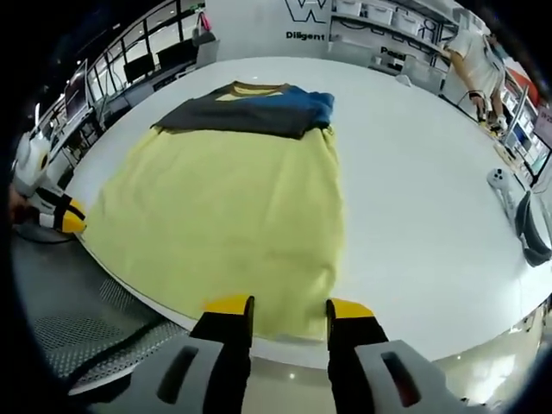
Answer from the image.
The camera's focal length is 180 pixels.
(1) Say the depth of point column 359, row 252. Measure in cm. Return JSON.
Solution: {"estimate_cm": 14.0}
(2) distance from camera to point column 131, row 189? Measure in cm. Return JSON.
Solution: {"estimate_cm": 18.1}
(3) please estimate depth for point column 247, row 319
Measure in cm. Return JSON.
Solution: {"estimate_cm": 8.1}
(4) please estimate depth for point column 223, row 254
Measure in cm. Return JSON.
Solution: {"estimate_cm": 13.9}
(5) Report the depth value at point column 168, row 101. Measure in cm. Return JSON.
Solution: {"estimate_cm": 38.2}
